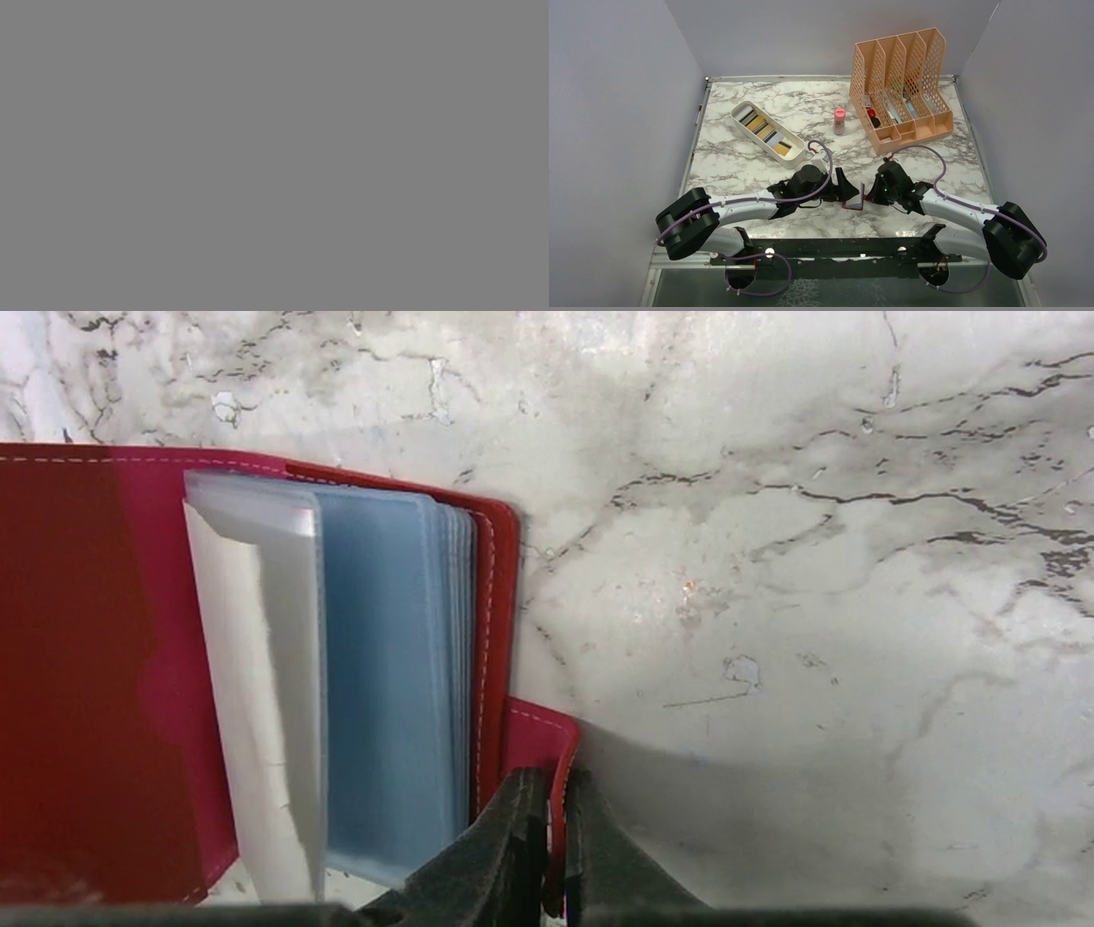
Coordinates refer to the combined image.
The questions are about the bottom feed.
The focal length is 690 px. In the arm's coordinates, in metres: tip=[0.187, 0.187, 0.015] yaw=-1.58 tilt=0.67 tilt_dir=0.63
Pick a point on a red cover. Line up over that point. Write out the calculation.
Red cover: pixel (51, 628)
Where the gripper would land: (566, 776)
Gap right in the picture ≈ -0.081 m
Gap up in the picture ≈ 0.038 m
Picture right, in the arm's axes = (cos(yaw), sin(yaw)) = (cos(-1.58), sin(-1.58)) = (-0.009, -1.000)
Picture up, in the arm's axes = (-sin(yaw), cos(yaw)) = (1.000, -0.009)
Move = gap right · picture right + gap up · picture up = -0.081 · (-0.009, -1.000) + 0.038 · (1.000, -0.009) = (0.039, 0.081) m
Goal = tip + move = (0.187, 0.187) + (0.039, 0.081) = (0.226, 0.268) m
Distance to move = √(0.039² + 0.081²) = 0.090 m
Lined up before the move (within 0.02 m)? 0.090 ≥ 0.02, so no
